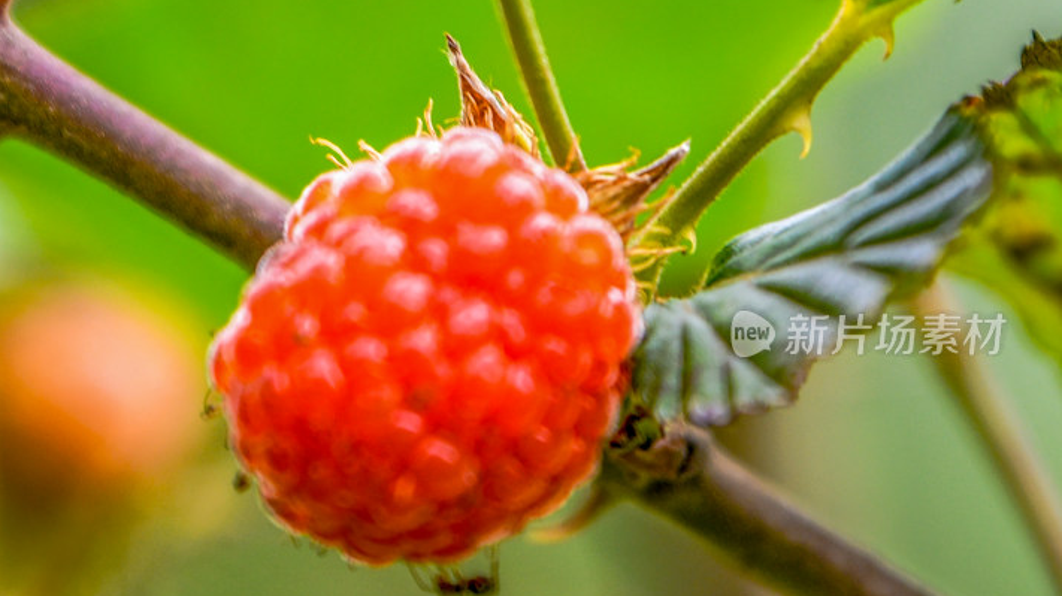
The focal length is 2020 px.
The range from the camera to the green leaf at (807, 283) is 2.9 in.
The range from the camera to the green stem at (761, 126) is 2.9 in.
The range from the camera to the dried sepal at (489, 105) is 3.0 in.
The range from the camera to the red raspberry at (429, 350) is 2.7 in.
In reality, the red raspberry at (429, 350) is 0.6 in wide.
